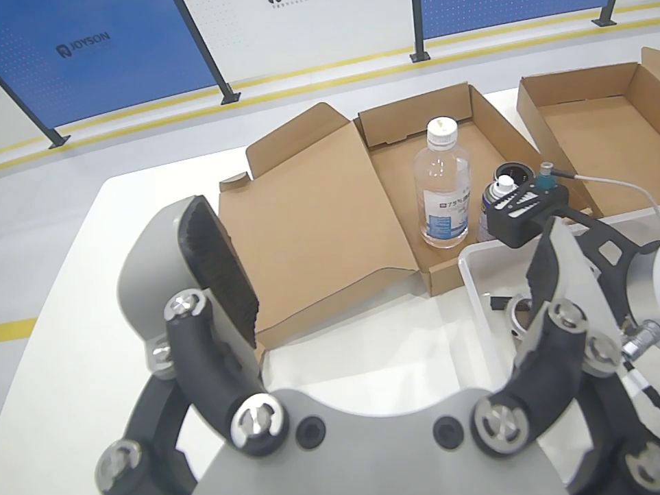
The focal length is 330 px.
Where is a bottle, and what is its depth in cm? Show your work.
Location: (442, 170)
Opposite edges: (416, 185), (470, 180)
Apparent size = √((470 - 416)² + (185 - 180)²) = 54 px
Physical size ≈ 6.0 cm
Depth = focal length × physical size / apparent size = 330 × 6.0 / 54 = 36.7 cm
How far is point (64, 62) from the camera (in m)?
2.12
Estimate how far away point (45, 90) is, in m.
2.23
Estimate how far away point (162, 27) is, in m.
2.08
